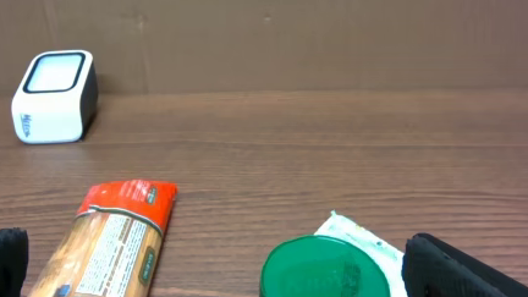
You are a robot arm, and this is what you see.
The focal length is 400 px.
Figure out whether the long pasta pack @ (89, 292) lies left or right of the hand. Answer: Left
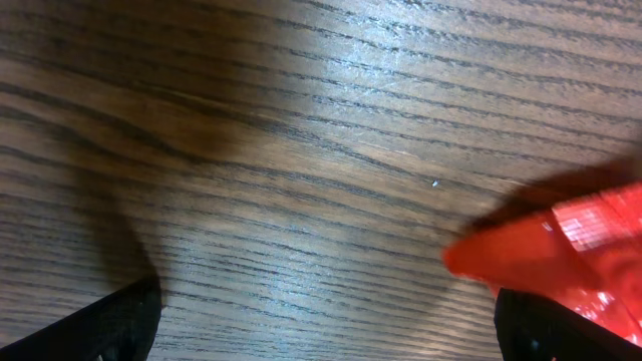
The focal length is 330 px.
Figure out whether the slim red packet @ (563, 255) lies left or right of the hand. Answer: Right
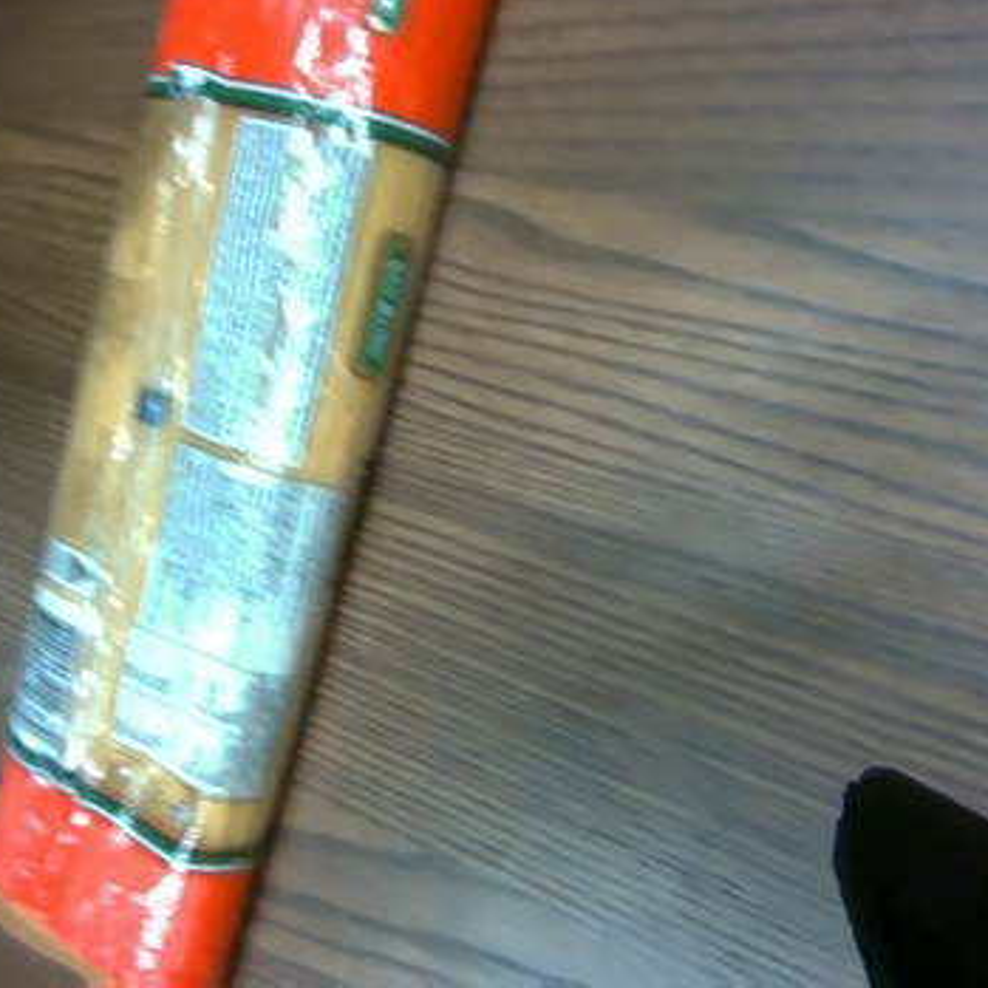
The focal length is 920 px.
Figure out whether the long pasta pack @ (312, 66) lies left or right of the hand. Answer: Left
